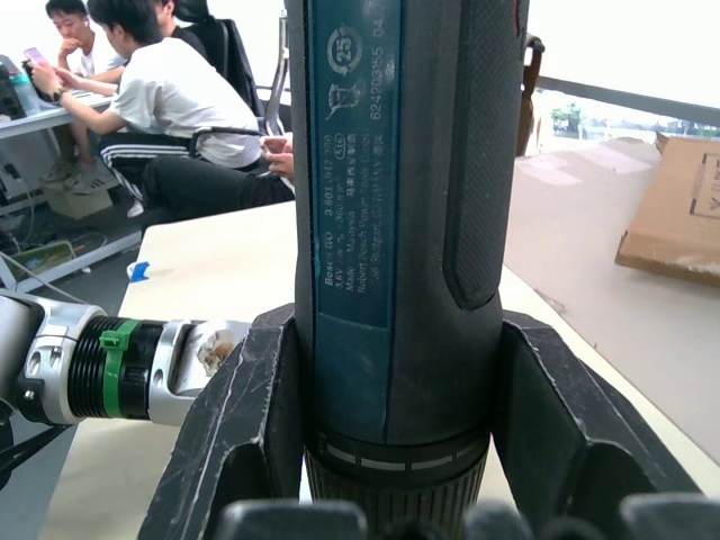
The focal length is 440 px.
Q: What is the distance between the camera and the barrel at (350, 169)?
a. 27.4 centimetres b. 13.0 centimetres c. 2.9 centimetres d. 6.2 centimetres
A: d.
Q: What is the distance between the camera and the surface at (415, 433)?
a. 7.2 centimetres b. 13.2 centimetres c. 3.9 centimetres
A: a.
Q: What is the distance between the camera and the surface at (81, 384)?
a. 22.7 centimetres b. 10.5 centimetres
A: a.
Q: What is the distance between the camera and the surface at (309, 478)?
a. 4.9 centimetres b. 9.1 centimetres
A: b.
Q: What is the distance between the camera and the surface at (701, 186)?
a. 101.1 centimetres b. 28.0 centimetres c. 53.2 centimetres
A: c.
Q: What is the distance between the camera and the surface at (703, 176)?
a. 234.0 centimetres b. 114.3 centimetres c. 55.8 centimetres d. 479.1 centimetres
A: c.
